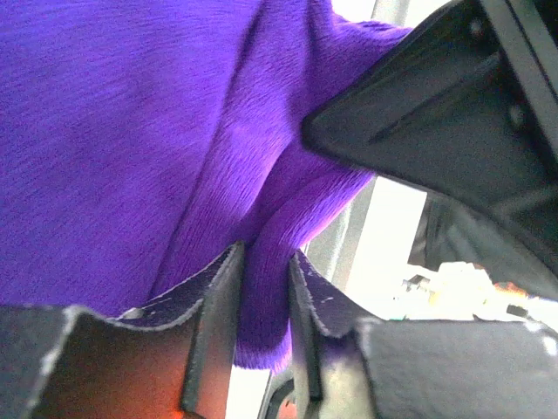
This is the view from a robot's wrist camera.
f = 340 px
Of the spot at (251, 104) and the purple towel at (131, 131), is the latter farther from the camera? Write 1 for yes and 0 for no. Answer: 0
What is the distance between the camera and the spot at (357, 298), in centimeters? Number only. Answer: 42.3
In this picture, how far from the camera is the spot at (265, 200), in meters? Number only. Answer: 0.142
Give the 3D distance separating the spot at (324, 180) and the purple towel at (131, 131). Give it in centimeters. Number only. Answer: 7.5
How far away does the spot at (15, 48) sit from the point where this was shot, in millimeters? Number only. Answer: 75
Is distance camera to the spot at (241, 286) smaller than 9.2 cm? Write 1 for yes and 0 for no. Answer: 0
